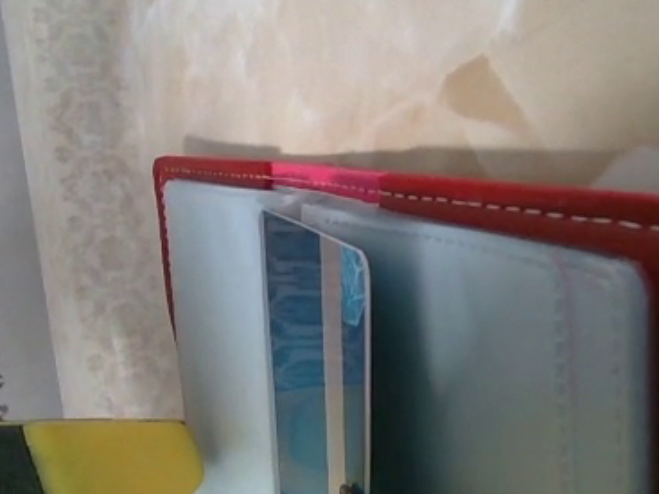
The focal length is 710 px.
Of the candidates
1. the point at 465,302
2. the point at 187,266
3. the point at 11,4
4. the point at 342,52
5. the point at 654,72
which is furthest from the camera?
the point at 11,4

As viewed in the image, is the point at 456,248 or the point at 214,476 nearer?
the point at 456,248

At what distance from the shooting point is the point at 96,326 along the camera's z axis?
1.141 feet

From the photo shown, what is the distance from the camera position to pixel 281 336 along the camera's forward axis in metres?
0.131

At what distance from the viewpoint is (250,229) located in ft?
0.449

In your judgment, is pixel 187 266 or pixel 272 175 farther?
pixel 187 266

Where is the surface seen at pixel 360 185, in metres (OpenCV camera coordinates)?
(0.005, -0.009, 0.109)

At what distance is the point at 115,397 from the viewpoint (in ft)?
1.083

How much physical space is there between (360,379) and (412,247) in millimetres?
23

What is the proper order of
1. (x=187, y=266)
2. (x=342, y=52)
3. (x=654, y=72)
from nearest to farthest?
(x=654, y=72) < (x=342, y=52) < (x=187, y=266)

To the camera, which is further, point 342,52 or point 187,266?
point 187,266

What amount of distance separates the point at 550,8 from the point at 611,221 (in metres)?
0.024

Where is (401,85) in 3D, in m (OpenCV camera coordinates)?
(0.010, -0.023, 0.100)

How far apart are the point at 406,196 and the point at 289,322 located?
40mm

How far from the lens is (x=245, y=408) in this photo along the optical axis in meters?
0.151

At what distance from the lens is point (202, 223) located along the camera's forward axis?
16.0 cm

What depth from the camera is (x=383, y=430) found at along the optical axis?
10.6 cm

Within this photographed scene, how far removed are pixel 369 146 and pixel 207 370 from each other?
82 millimetres

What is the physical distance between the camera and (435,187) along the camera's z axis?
92mm

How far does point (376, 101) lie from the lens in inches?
4.17

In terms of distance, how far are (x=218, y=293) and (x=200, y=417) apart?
4.0 centimetres

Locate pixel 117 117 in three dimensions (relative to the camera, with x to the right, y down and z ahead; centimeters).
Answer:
(-7.4, -4.5, 25.3)
